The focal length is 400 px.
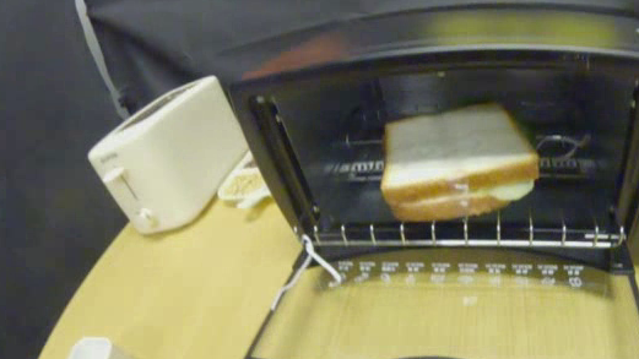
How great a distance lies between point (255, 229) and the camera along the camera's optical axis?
1.556 ft

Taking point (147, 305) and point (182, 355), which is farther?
point (147, 305)

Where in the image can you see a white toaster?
(167, 152)

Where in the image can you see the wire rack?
[467, 234]

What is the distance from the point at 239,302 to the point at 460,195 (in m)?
0.236

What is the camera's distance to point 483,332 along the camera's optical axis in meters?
0.235

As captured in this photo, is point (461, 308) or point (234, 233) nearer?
point (461, 308)

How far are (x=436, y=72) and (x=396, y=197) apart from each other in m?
0.093

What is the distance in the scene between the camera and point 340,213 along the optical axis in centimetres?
34.4

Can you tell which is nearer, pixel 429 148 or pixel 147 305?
pixel 429 148

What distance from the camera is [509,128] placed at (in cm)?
25.2

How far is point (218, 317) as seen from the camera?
344 millimetres

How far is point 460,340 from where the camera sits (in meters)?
0.236

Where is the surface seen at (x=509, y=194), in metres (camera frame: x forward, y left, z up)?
(0.228, -0.118, -0.007)

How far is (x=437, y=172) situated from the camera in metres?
0.239

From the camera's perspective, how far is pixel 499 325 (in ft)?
0.776

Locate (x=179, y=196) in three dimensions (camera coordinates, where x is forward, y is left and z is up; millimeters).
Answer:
(513, 191, -14)

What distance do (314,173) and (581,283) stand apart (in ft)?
0.784

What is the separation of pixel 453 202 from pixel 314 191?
12.8cm
